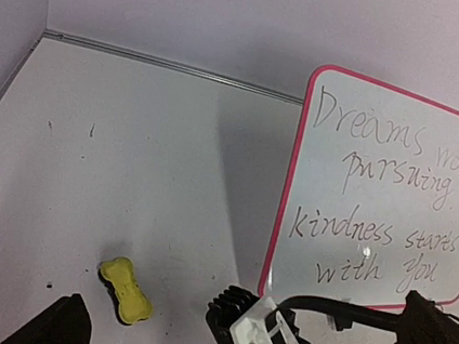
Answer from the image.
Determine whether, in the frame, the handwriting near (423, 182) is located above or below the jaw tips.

above

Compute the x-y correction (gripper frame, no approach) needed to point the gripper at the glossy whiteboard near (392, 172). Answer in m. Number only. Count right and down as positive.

0.174, 0.134

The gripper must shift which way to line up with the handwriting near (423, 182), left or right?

right

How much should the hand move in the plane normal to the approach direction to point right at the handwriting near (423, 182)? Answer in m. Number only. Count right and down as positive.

0.225, 0.153

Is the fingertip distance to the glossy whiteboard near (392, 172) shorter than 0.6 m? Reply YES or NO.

YES

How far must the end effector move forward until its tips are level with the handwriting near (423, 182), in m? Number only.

0.298

